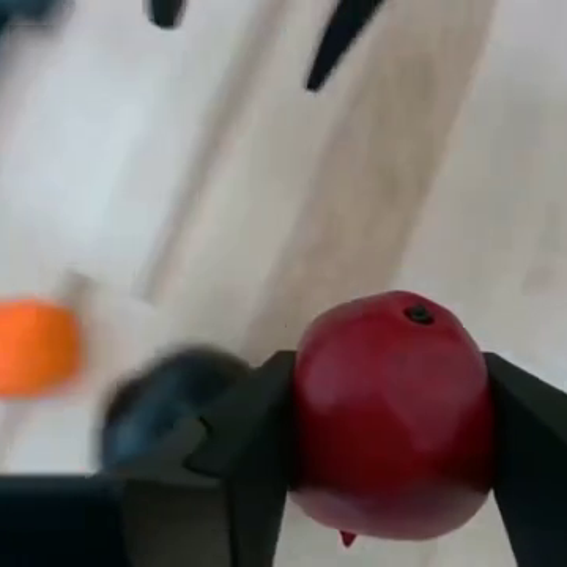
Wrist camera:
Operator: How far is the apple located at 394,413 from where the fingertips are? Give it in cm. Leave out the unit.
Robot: 2.9
